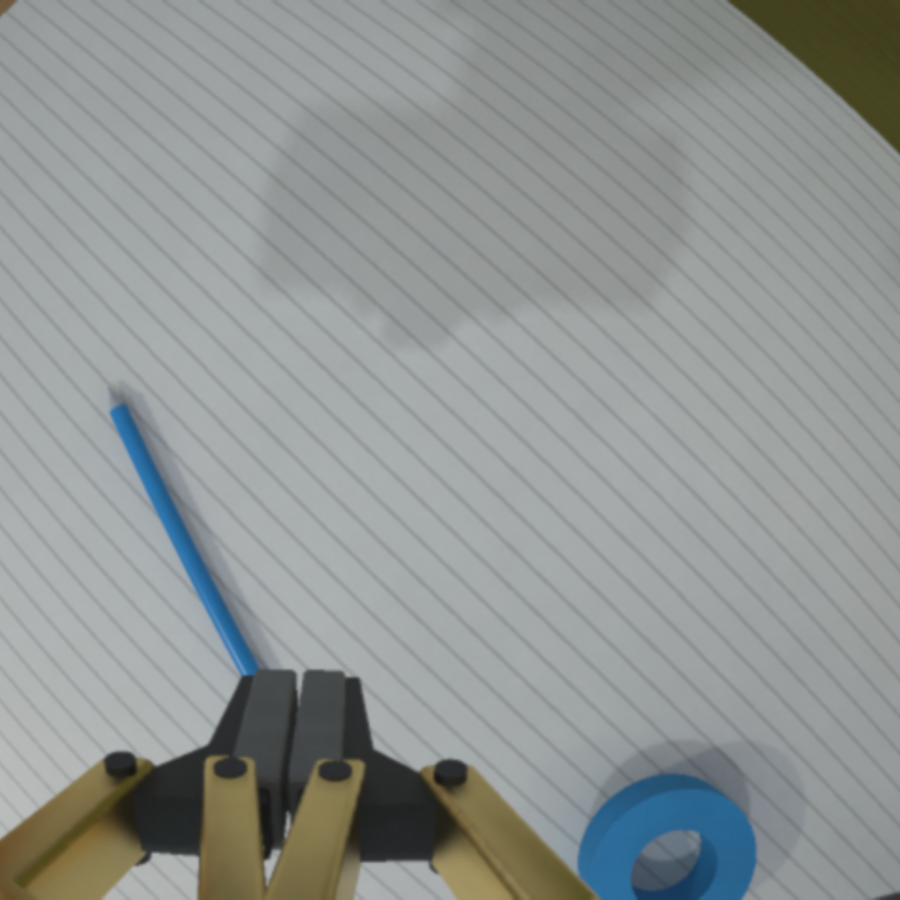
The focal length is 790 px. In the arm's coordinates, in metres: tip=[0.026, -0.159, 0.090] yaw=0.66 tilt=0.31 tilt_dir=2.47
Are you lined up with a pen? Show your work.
Pen: at (180, 537)
Spot straight below the gripper: (361, 620)
Error right in the picture ~ -0.062 m
Error up in the picture ~ 0.028 m
Picture right, in the arm's axes = (cos(yaw), sin(yaw)) = (cos(0.66), sin(0.66)) = (0.790, 0.613)
Picture up, in the arm's axes = (-sin(yaw), cos(yaw)) = (-0.613, 0.790)
Move = error right * picture right + error up * picture up = -0.062 * (0.790, 0.613) + 0.028 * (-0.613, 0.790) = (-0.066, -0.016) m
New position = tip + move = (0.026, -0.159) + (-0.066, -0.016) = (-0.040, -0.175) m
Distance to move = sqrt((-0.066)**2 + (-0.016)**2) = 0.068 m
Lined up (within 0.02 m)? 0.068 >= 0.02, so no
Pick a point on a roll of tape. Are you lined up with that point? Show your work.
Roll of tape: at (660, 814)
Spot straight below the gripper: (361, 620)
Error right in the picture ~ 0.103 m
Error up in the picture ~ -0.067 m
Picture right, in the arm's axes = (cos(yaw), sin(yaw)) = (cos(0.66), sin(0.66)) = (0.790, 0.613)
Picture up, in the arm's axes = (-sin(yaw), cos(yaw)) = (-0.613, 0.790)
Move = error right * picture right + error up * picture up = 0.103 * (0.790, 0.613) + (-0.067) * (-0.613, 0.790) = (0.122, 0.010) m
New position = tip + move = (0.026, -0.159) + (0.122, 0.010) = (0.148, -0.149) m
Distance to move = sqrt(0.122**2 + 0.010**2) = 0.122 m
Lined up (within 0.02 m)? 0.122 >= 0.02, so no
